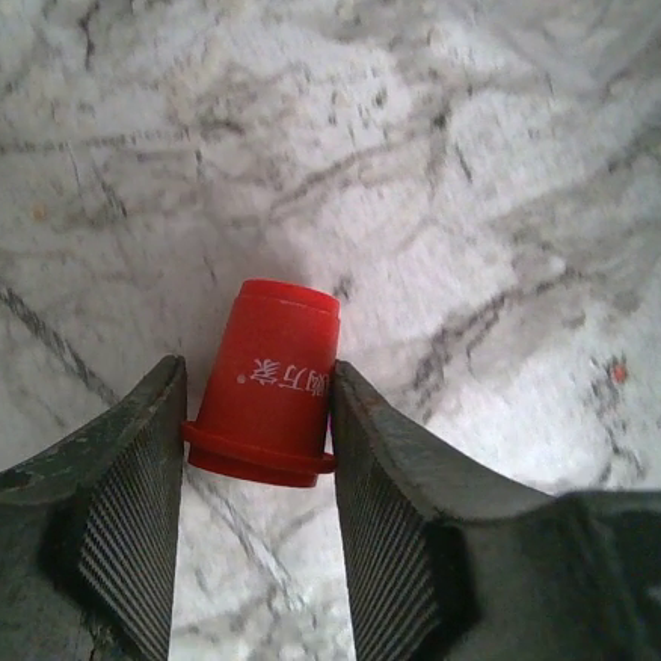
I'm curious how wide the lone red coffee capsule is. 3 cm
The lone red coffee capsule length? 4 cm
